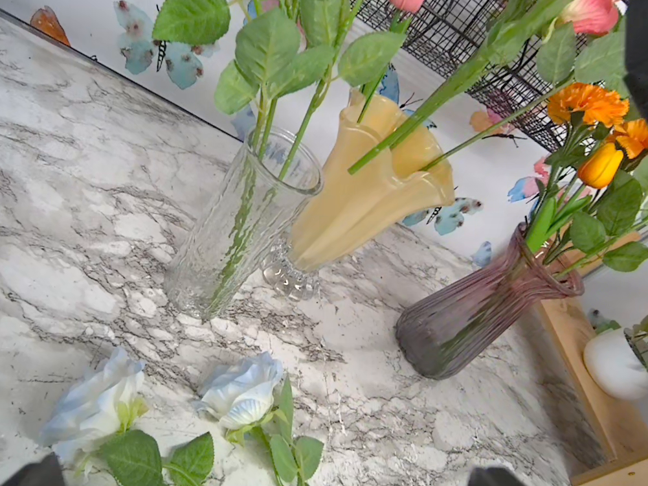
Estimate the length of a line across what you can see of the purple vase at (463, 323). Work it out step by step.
True size ≈ 19.9 cm
Opposite edges: (410, 362), (542, 265)
Size in pixels = √((542 − 410)² + (362 − 265)²) = 164 px
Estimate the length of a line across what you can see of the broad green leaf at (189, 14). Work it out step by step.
True size ≈ 4.4 cm
Opposite edges: (159, 10), (229, 20)
Size in pixels = √((229 − 159)² + (20 − 10)²) = 71 px
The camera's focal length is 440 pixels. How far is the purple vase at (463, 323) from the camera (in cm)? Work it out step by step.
Depth = focal length × true size ÷ size in pixels = 440 × 19.9 ÷ 164 = 53.4 cm
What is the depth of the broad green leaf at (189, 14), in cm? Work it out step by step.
Depth = focal length × true size ÷ size in pixels = 440 × 4.4 ÷ 71 = 27.3 cm
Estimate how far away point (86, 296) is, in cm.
41.7
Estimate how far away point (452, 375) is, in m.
0.60
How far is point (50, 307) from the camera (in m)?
0.39
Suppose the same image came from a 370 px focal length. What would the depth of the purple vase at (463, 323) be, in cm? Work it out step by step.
Depth = focal length × true size ÷ size in pixels = 370 × 19.9 ÷ 164 = 44.9 cm
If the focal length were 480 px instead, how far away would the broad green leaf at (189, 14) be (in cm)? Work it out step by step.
Depth = focal length × true size ÷ size in pixels = 480 × 4.4 ÷ 71 = 29.7 cm
